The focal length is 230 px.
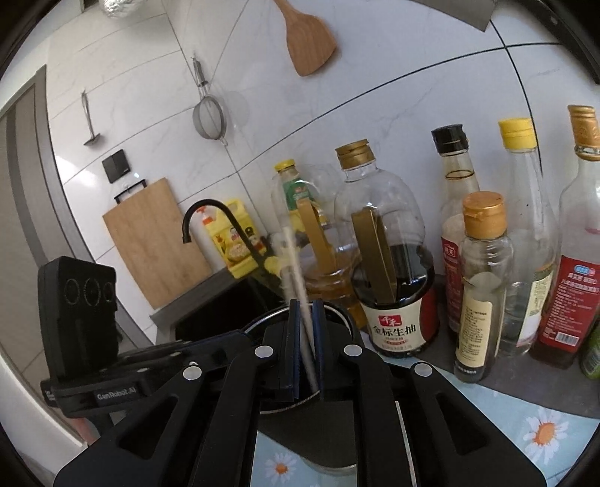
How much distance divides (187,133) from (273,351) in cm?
80.7

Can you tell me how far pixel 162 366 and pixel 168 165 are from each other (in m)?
0.728

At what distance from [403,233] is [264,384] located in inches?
7.37

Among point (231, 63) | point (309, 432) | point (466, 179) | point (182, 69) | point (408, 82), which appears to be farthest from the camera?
point (182, 69)

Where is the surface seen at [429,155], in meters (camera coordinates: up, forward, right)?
(0.107, 0.218, 0.148)

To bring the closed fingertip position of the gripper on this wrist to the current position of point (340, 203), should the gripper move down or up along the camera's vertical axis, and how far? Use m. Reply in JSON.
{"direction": "up", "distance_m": 0.081}

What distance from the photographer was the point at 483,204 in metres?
0.114

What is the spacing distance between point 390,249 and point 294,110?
0.986 feet

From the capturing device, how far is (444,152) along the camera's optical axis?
0.513 feet

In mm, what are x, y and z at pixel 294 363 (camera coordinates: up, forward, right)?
(-42, 77, -2)

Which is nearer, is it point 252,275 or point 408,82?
point 408,82

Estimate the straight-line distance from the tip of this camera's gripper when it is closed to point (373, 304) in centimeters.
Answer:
13.3

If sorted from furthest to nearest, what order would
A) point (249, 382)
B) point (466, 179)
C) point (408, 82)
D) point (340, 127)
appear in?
point (340, 127)
point (408, 82)
point (466, 179)
point (249, 382)

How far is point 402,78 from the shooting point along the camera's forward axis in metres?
0.183

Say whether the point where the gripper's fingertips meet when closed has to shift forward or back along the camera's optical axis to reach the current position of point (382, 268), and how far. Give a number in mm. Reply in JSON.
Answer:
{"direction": "forward", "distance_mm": 73}

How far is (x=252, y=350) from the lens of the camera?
7.9 centimetres

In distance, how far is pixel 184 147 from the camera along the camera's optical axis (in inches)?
25.79

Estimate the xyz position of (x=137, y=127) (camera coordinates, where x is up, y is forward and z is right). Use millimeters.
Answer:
(412, 554, -549)

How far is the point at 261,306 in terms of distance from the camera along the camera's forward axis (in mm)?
756

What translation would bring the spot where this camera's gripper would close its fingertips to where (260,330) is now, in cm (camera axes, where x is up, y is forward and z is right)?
(-3.3, 5.8, -3.5)

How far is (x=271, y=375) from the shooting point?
2.81 inches

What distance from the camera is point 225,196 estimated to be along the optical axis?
75.5 cm

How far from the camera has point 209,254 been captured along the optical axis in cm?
73.7

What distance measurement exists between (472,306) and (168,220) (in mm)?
761

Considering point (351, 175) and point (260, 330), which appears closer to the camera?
point (260, 330)

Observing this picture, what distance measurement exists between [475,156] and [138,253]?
2.705ft

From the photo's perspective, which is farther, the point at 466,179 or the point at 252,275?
the point at 252,275
